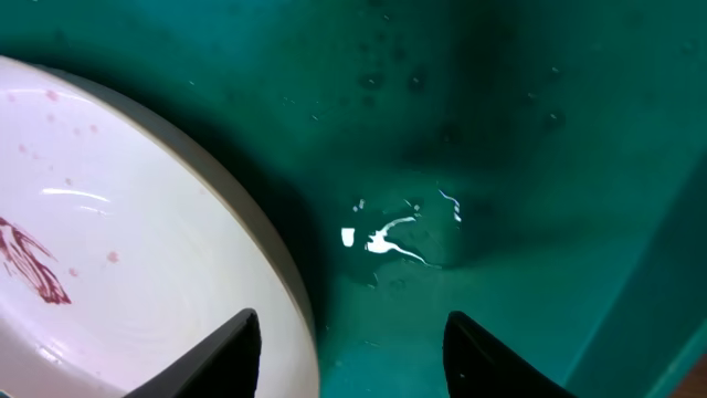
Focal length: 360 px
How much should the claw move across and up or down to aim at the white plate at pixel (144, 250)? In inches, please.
2.8 in to the left, 0.1 in up
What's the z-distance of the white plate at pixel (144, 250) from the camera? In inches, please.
roughly 4.9 in
